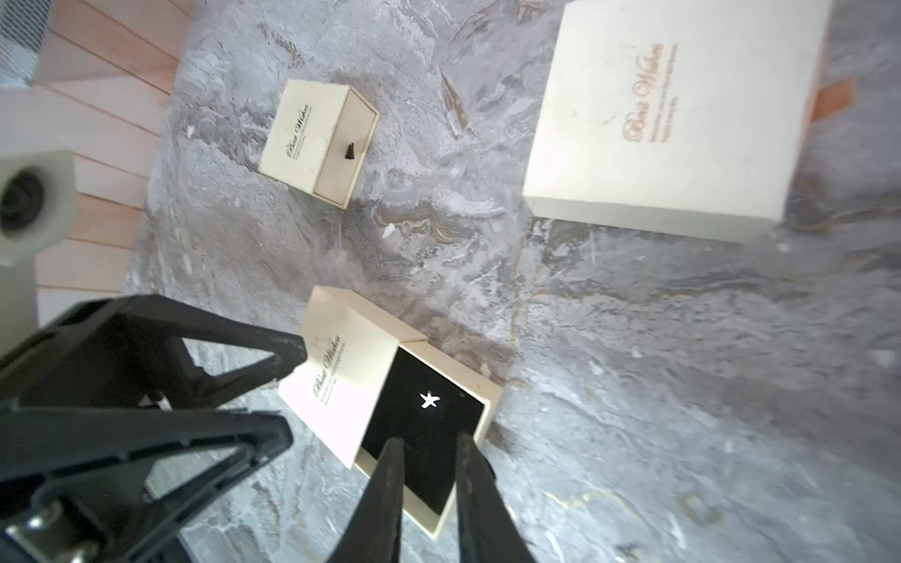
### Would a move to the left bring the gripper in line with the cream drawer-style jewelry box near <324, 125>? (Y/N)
Y

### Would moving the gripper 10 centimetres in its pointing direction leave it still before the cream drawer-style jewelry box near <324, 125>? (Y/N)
Y

